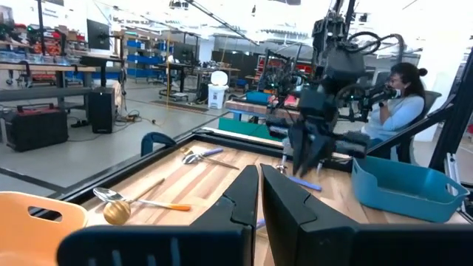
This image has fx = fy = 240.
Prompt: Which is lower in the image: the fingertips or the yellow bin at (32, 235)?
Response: the yellow bin at (32, 235)

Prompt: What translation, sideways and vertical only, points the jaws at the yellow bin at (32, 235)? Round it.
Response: 0.26 meters left, 0.16 meters down

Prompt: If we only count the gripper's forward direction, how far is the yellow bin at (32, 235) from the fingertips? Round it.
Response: approximately 0.13 meters

